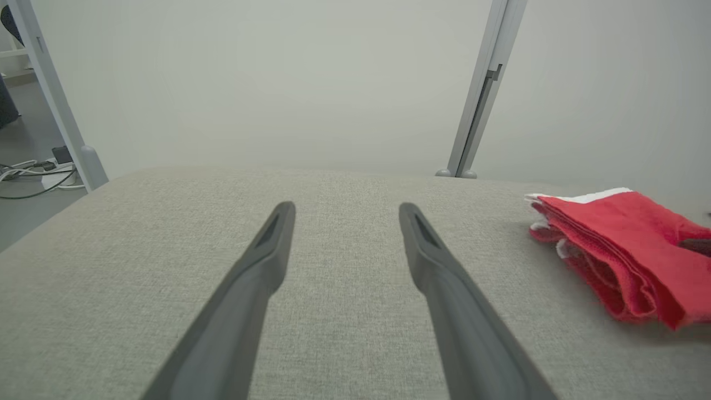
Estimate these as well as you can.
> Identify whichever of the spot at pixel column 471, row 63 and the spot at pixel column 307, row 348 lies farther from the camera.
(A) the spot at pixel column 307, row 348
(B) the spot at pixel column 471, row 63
B
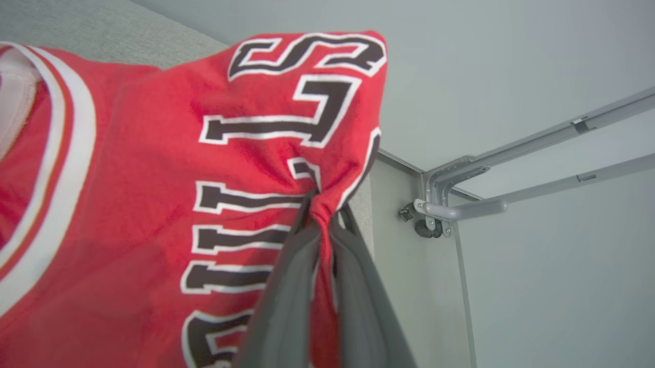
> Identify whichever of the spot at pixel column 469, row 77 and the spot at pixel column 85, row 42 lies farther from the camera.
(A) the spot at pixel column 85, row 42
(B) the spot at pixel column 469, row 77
B
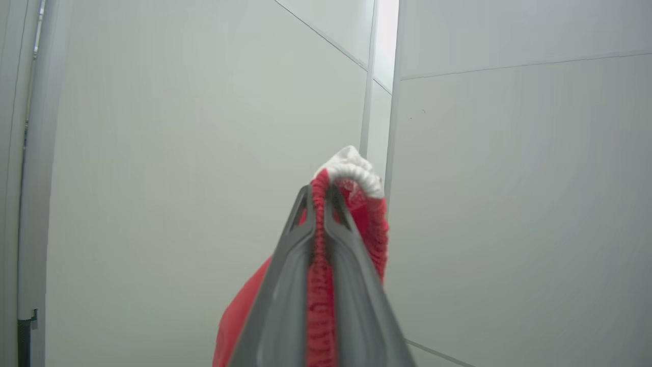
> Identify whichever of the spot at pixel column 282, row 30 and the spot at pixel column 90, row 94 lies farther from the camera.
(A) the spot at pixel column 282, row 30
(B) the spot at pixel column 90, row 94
A
